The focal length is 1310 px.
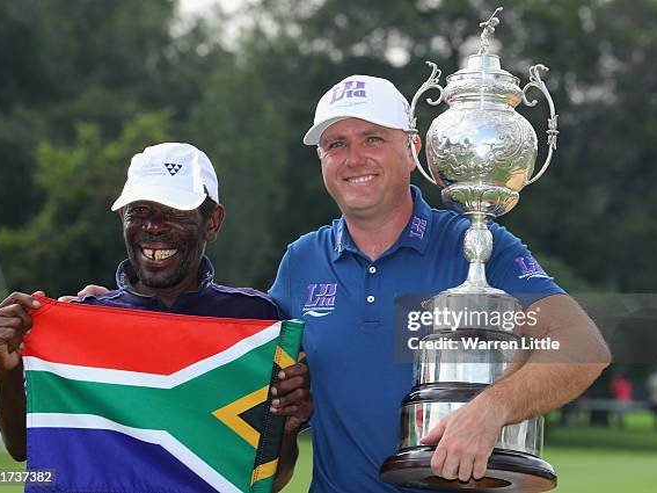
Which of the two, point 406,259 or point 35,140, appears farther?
point 35,140

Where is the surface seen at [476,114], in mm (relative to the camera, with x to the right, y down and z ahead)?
(457, -407, 4042)

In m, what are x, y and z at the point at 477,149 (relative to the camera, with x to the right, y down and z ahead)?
(0.45, -0.29, 3.97)

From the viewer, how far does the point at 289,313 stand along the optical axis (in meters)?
4.53

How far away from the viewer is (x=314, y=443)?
437 cm

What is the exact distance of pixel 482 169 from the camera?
4003 millimetres

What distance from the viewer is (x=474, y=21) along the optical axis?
3365 centimetres

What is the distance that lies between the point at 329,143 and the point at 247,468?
1.12m

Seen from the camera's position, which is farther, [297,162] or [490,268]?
[297,162]

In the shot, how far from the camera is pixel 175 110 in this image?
112 ft

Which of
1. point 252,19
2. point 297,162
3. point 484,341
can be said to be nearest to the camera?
point 484,341

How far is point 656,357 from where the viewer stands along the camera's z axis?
470 centimetres

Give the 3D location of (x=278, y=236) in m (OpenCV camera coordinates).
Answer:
(-1.23, -0.26, 32.28)

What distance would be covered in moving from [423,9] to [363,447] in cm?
3184

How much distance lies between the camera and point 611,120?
116ft

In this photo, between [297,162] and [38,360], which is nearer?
[38,360]

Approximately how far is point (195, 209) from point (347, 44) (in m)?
30.2

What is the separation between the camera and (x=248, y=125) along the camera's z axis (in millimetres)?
29549

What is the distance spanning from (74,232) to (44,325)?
2200 centimetres

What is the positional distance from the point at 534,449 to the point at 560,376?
24 centimetres

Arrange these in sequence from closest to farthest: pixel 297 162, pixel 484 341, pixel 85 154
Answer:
1. pixel 484 341
2. pixel 85 154
3. pixel 297 162

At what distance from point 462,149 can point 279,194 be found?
27.1 meters

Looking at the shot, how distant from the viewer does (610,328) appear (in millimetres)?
4417
